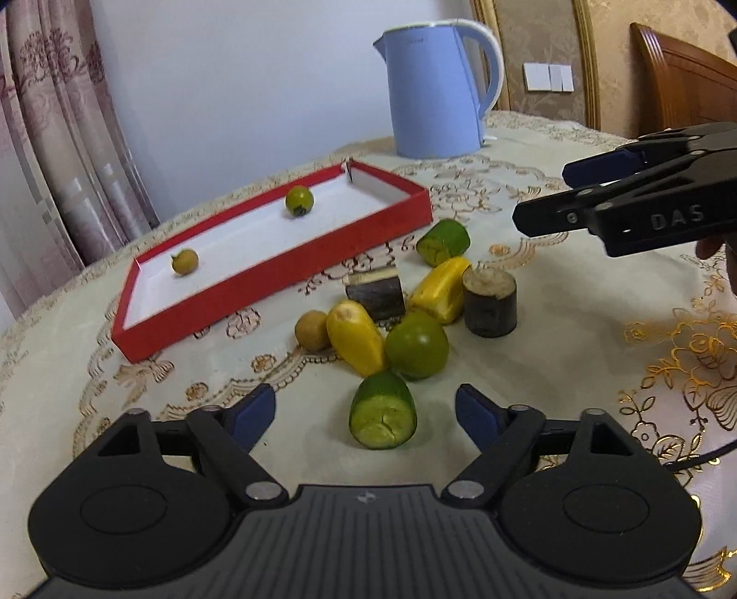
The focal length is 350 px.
Moving the small yellow-brown fruit @ (311, 329) over to the blue kettle @ (436, 107) requires a horizontal shift in the frame to the right.
camera-frame move from the red tray @ (254, 250) to the blue kettle @ (436, 107): 23cm to the right, 25cm up and 10cm forward
Since the blue kettle @ (436, 107) won't move, the green tomato @ (300, 200) must go to the right in the image to meet it.
the depth move for the red tray @ (254, 250) to reach the small yellow-brown fruit @ (311, 329), relative to the camera, is closer
toward the small yellow-brown fruit @ (311, 329), the camera-relative depth direction for the green tomato @ (300, 200): closer
Toward the small yellow-brown fruit @ (311, 329), the blue kettle @ (436, 107) must move in the image in this vertical direction: down.
the on-screen vertical direction for getting the green tomato @ (300, 200) to the blue kettle @ (436, 107) is up
